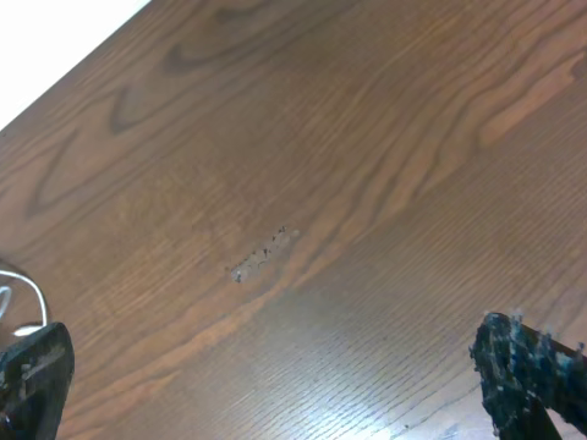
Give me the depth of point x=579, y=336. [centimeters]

36.1 cm

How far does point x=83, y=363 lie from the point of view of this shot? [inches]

16.2 in

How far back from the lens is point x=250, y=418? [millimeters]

387 mm

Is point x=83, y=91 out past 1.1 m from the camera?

Nope

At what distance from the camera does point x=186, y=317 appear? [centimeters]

40.3 cm

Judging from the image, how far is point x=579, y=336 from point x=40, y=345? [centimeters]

41.9 cm

